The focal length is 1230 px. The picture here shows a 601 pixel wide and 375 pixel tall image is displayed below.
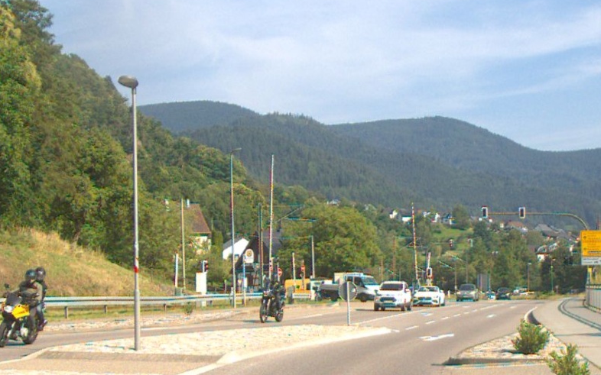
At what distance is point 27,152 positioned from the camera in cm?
7417

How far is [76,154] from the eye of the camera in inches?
3073

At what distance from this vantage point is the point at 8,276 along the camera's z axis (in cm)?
6697

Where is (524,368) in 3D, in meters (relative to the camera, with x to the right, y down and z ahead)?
(4.28, 3.30, 23.40)

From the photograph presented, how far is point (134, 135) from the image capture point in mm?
24754

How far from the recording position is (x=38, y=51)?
80.3 metres

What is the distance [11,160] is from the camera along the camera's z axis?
70.7m

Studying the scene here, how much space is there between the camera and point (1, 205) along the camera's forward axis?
71.5m

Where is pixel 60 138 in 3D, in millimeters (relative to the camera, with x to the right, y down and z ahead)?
(-15335, -2972, 79591)

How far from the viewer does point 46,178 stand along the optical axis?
75.6 meters

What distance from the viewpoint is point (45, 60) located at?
80.4 m

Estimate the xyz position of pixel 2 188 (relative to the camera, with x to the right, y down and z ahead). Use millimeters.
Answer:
(-17309, 84, 72184)
